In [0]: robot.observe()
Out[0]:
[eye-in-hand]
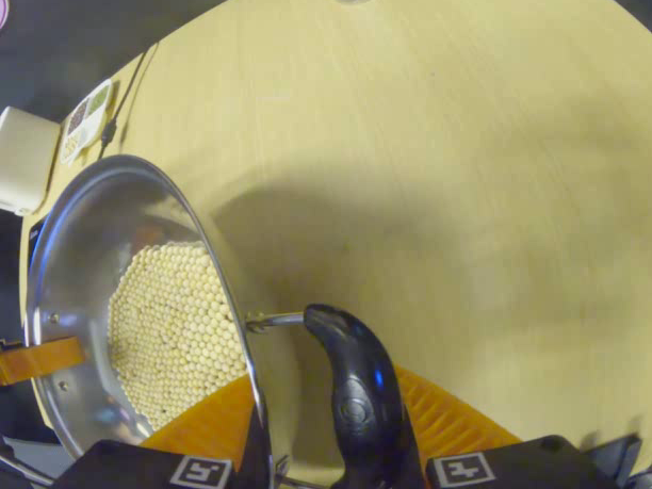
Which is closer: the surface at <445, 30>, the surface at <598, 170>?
surface at <598, 170>
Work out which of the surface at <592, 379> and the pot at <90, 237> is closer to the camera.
surface at <592, 379>
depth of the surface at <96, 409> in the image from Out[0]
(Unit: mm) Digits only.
225
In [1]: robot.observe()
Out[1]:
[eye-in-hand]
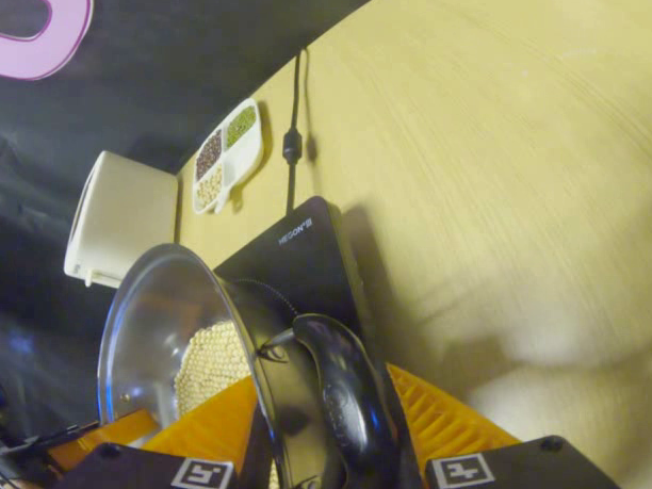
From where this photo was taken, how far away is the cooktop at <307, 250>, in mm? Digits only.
237
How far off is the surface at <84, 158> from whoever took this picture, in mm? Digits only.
515
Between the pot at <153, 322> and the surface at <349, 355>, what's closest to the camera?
surface at <349, 355>
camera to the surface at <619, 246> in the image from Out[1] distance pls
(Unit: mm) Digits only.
143
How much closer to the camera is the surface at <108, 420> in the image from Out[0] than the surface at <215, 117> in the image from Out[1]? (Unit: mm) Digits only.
302
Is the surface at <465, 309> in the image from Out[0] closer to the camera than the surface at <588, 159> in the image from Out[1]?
Nope
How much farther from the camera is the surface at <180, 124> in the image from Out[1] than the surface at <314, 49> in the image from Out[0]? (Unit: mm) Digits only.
203
